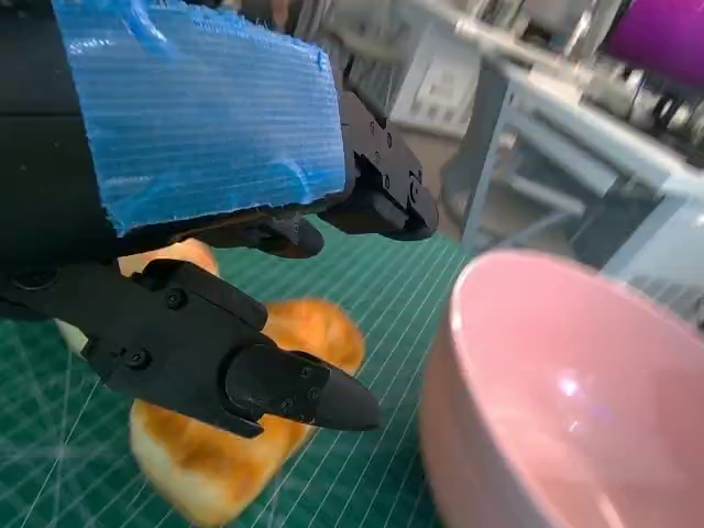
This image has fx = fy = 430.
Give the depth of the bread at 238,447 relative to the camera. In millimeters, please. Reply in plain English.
Roughly 159 mm from the viewpoint.
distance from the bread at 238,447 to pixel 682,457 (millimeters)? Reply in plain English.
My estimate is 238 mm.
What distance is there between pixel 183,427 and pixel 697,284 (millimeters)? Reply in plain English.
Around 1783 mm.
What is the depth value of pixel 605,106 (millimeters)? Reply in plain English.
It's roughly 1569 mm from the lens.
